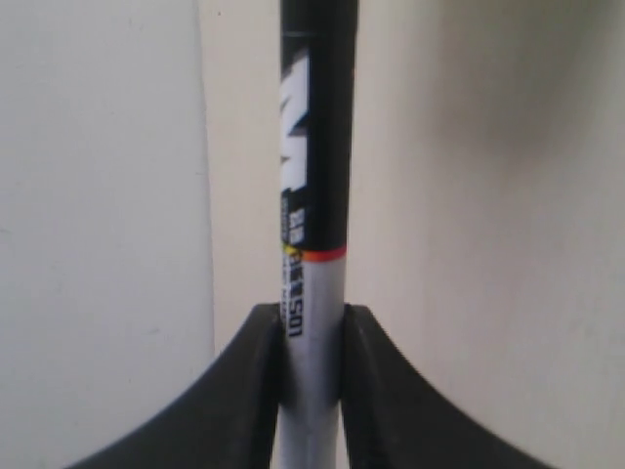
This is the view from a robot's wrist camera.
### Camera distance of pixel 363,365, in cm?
8.7 centimeters

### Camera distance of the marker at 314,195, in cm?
9.2 centimeters

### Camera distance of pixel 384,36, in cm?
18.5 centimeters

